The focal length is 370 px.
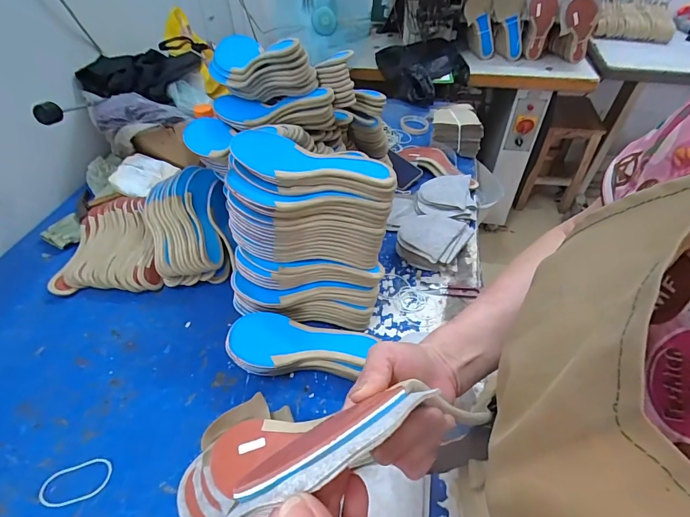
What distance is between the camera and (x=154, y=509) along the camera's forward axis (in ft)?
1.534

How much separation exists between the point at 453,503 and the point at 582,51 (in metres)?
1.402

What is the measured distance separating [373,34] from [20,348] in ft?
5.177

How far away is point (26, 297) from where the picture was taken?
68.1 cm

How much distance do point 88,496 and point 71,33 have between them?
935 millimetres

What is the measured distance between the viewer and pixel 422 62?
1235 millimetres

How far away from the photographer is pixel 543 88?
49.50 inches

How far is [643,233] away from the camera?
0.638ft

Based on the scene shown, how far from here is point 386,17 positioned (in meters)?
1.577

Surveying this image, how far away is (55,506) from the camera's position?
467 mm

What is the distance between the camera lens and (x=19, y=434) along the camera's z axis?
523 mm

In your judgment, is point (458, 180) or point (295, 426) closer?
point (295, 426)

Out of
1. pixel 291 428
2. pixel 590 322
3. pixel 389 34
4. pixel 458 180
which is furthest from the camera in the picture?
pixel 389 34

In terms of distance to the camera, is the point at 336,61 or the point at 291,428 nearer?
the point at 291,428

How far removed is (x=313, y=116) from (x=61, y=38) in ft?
2.268

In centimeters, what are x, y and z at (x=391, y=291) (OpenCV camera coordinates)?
(8.7, 6.2, 69.5)

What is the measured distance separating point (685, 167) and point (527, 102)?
1.316 meters

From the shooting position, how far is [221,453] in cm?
45.1

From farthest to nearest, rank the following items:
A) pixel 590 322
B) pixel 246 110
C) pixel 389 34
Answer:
pixel 389 34 > pixel 246 110 > pixel 590 322

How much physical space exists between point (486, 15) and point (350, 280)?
3.722 feet

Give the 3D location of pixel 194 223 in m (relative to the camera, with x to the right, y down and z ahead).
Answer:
(-0.274, -0.064, 0.682)

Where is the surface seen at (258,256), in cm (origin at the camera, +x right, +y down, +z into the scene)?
(-13.4, -0.3, 57.8)

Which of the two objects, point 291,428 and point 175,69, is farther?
point 175,69
